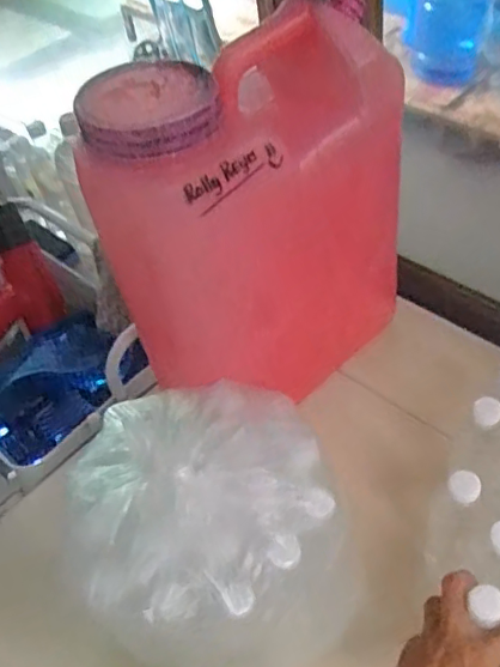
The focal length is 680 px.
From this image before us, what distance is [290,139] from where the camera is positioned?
24.33 inches

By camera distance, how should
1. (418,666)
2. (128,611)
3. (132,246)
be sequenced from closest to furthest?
(418,666) → (128,611) → (132,246)

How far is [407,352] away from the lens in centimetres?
87.9

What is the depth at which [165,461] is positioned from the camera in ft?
1.869

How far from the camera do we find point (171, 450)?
579 mm

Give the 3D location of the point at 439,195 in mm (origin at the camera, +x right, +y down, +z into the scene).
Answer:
(555, -401, 1980)

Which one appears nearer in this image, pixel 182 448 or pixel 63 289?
pixel 182 448

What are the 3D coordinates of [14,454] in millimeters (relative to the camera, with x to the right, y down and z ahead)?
(-359, 186, 1058)

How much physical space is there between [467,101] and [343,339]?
2.039 m

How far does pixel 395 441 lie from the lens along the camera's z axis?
0.790 m

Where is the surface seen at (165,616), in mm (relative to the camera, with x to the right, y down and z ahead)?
(-66, 221, 524)

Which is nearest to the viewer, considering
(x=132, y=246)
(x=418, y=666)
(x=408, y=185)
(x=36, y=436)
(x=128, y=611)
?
(x=418, y=666)

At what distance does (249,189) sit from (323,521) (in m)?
0.288

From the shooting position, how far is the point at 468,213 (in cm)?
199.0

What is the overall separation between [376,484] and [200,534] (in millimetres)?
324

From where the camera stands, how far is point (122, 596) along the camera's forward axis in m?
0.529

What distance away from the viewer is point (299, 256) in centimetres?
68.5

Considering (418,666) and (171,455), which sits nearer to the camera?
(418,666)

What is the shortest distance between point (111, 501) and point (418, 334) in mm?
490

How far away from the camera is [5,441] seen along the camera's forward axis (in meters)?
1.052

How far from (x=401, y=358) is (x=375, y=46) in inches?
15.17

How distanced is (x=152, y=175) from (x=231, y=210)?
7.6 centimetres

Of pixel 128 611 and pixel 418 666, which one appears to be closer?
pixel 418 666
